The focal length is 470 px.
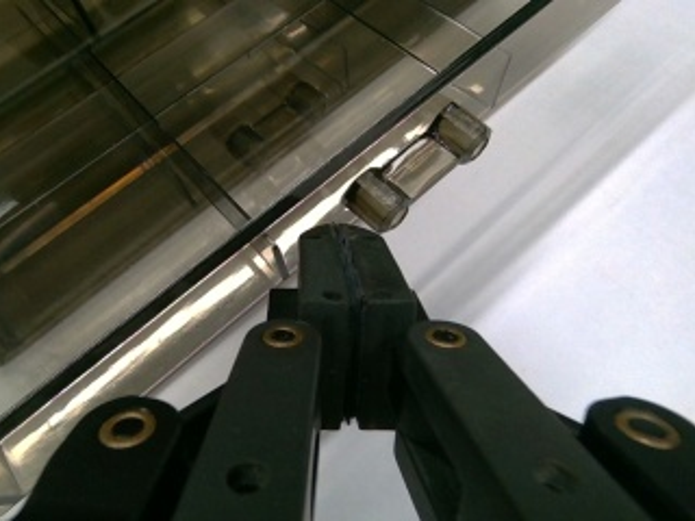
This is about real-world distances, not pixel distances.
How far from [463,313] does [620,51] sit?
0.123m

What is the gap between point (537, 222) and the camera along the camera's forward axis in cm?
15.5

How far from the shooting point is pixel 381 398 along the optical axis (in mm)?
85

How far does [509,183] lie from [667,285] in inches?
2.12

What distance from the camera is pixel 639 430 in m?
0.061

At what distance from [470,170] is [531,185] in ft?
0.065

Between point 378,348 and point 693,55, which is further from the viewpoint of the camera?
point 693,55

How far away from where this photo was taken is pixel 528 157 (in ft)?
0.544

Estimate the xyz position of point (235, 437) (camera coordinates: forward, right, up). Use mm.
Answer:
(53, -13, -20)

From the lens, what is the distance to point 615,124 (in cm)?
17.0

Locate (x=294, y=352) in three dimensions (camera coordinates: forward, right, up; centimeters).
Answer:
(6.9, -0.8, -1.4)

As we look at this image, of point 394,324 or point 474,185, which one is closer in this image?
point 394,324

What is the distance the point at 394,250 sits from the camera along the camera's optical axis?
0.153 meters

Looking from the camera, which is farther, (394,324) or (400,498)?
(400,498)

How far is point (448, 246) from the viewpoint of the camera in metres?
0.152

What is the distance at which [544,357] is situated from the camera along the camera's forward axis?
13.6 cm

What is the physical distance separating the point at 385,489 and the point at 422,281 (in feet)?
0.197

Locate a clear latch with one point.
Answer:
[418, 166]
